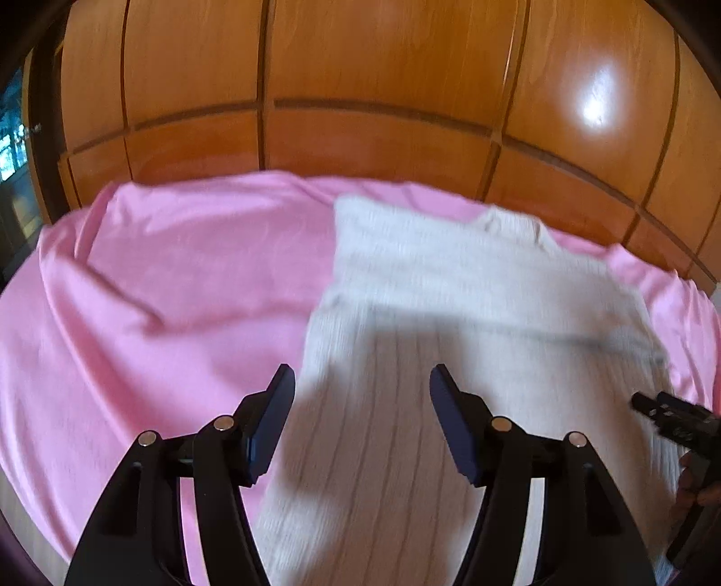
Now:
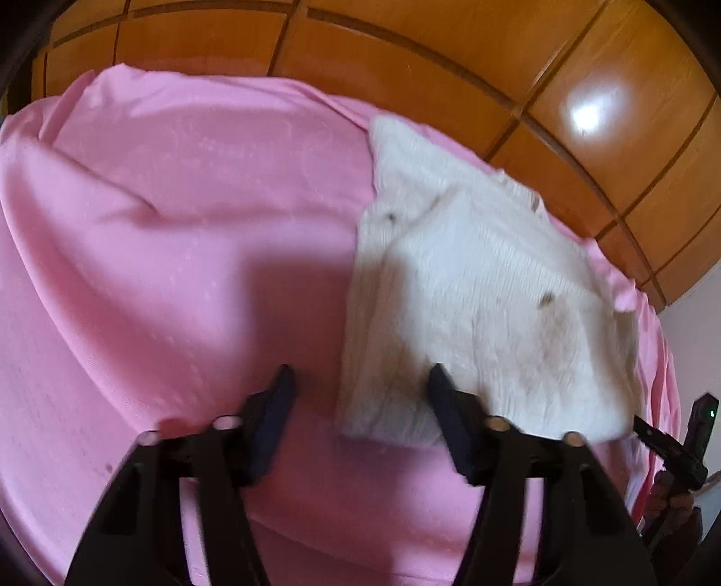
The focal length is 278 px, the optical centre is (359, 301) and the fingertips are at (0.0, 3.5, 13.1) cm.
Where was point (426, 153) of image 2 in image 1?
[386, 223]
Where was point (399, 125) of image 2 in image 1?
[358, 201]
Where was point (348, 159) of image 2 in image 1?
[313, 249]
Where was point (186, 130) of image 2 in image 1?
[185, 245]
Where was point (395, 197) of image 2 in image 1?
[340, 282]
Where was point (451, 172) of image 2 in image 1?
[412, 235]
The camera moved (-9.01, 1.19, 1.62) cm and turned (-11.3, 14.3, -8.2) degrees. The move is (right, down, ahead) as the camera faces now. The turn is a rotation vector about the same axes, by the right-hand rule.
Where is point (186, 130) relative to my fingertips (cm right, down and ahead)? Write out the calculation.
Same point in image 1: (185, 245)
Lens distortion: too large to triangulate
Depth: about 18.1 cm
Right of the camera: about -16.0 cm
Down from the camera: about -15.8 cm
From the fingertips = (right, down, depth) - fingertips = (-16.0, -15.8, 18.1) - (0.0, 3.5, 13.1) = (-16.0, -19.3, 5.0) cm
Between the fingers? no
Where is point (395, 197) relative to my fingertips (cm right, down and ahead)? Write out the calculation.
Same point in image 1: (340, 282)
Lens distortion: small
With the camera's turn undone = (340, 282) rotated by (11.3, -14.3, 8.2) degrees = (273, 215)
Shift in x = 273 - 395 = -122 px
Pixels from centre = 273 - 359 = -86 px
Depth = (focal length * move right - pixels from centre * move ahead) / shift = (278 * (-9.01) - (-86) * 1.62) / (-122) = (-2504.78 - (-139.32)) / (-122) = -2365.46 / (-122) = 19.4 cm
Right of the camera: about 2.6 cm
Down from the camera: about -7.7 cm
From the fingertips = (right, down, depth) - fingertips = (2.6, -7.7, 19.4) - (0.0, 3.5, 13.1) = (2.6, -11.2, 6.3) cm
Between the fingers? no
